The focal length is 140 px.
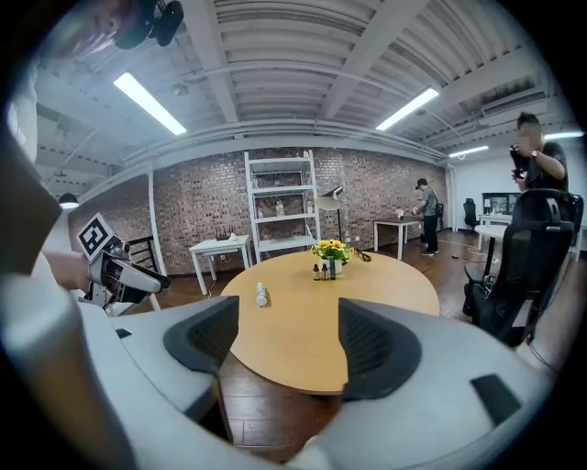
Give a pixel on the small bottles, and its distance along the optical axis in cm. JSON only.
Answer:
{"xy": [323, 273], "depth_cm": 64.8}

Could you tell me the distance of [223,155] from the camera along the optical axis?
94.59 inches

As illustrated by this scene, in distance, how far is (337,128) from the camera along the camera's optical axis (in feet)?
7.45

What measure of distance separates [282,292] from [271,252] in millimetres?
2153

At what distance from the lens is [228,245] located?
1.82m

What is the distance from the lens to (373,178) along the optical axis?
2890 millimetres

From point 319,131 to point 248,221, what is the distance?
2.25 metres

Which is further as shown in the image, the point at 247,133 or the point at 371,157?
the point at 371,157

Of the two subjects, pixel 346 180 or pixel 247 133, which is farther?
pixel 346 180

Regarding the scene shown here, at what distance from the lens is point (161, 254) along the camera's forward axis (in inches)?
94.02

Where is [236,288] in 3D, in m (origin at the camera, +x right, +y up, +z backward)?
(-0.272, -0.301, -0.645)

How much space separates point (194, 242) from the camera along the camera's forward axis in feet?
8.19

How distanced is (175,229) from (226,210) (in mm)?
1205

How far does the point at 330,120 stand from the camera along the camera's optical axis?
2.34m

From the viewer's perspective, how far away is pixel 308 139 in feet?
8.46

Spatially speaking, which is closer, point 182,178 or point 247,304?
point 247,304

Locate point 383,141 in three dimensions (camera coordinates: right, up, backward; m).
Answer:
(2.259, 2.104, -2.613)

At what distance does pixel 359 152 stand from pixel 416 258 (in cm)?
263.8

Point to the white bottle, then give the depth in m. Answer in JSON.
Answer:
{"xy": [260, 294], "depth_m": 0.522}
